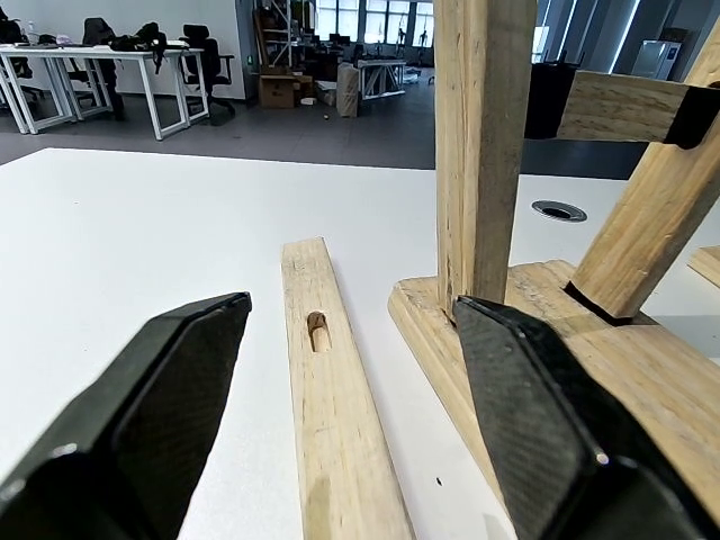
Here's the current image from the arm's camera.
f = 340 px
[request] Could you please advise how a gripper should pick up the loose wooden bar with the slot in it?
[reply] Grip it gently across its narrow width.
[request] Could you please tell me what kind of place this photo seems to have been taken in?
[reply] It looks like an office or workshop with a dark floor, desks and chairs in the background.
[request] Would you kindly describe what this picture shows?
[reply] Two dark gripper fingers reach over a white tabletop towards a slotted wooden bar, beside a wooden structure with black bands, with desks and chairs in the room behind.
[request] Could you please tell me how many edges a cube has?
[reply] Twelve edges.
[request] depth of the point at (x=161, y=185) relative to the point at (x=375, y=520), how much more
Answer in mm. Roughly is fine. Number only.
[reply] 288
